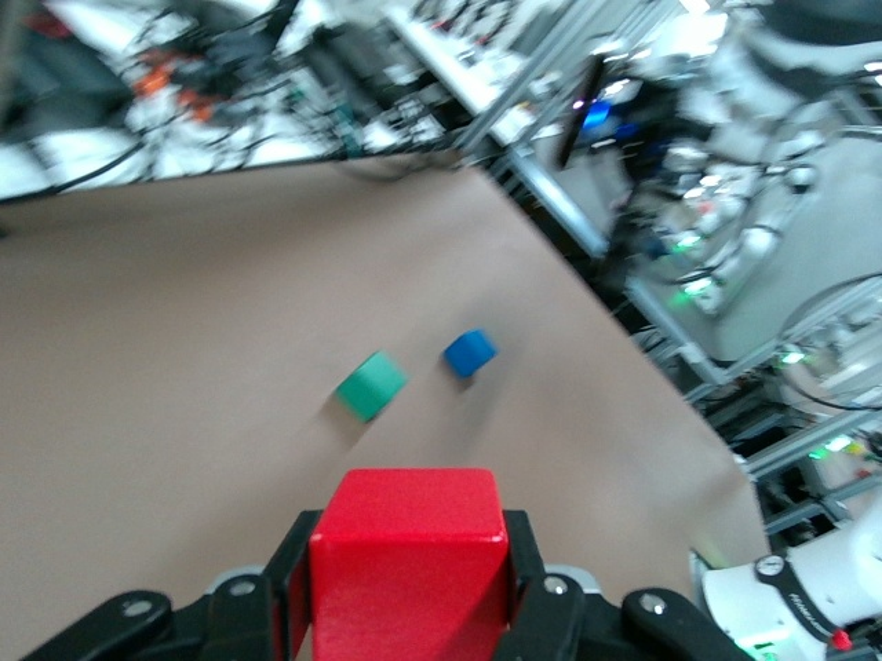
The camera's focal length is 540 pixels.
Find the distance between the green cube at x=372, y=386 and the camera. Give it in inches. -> The green cube at x=372, y=386 sits about 22.6 inches away.
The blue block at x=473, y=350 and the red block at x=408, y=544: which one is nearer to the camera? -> The red block is nearer the lens.
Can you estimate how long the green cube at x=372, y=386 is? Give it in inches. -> Estimated 2.8 inches.
